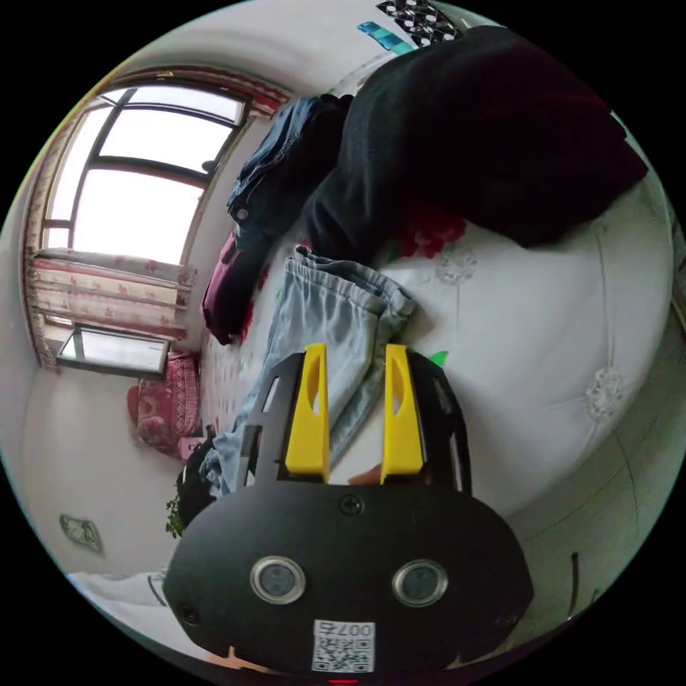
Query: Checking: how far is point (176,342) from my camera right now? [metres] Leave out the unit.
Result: 1.557
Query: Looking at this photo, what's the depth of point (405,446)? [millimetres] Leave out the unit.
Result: 64
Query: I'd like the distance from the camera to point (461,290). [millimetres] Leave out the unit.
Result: 116
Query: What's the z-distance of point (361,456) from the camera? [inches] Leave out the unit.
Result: 6.1
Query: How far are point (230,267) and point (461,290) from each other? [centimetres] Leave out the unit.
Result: 51.9
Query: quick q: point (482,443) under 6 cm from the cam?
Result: nope
